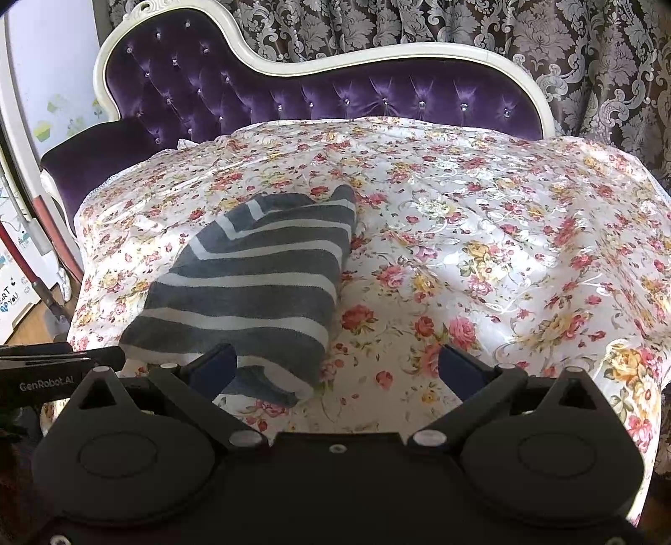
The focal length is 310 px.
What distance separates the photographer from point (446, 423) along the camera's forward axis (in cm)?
6.1

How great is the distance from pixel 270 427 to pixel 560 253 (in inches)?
12.41

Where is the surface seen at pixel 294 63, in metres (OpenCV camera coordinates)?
(-0.118, -0.562, 0.687)

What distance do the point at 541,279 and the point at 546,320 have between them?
0.065 metres

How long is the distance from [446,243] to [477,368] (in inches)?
9.00

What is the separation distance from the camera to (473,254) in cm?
29.2

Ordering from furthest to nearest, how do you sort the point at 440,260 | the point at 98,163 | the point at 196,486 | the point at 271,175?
1. the point at 98,163
2. the point at 271,175
3. the point at 440,260
4. the point at 196,486

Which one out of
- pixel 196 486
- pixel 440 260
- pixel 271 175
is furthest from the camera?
pixel 271 175

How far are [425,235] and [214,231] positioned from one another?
0.758 feet

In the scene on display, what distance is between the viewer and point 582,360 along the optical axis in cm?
14.2

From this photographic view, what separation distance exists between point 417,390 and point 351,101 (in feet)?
2.230

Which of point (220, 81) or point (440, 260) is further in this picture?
point (220, 81)

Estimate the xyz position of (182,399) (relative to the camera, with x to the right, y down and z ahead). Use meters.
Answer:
(-0.039, 0.031, 0.068)

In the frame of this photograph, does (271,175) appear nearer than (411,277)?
No

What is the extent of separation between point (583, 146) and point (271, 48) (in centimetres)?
81.3

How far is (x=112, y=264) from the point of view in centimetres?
38.1

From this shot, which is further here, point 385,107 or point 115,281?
point 385,107

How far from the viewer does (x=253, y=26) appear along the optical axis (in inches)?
24.59

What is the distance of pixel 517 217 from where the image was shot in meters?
0.327

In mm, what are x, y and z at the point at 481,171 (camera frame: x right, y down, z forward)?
(213, -156, 419)

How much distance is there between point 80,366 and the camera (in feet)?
0.395

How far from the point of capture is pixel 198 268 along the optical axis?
0.262 metres

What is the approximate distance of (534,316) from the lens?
0.225 meters
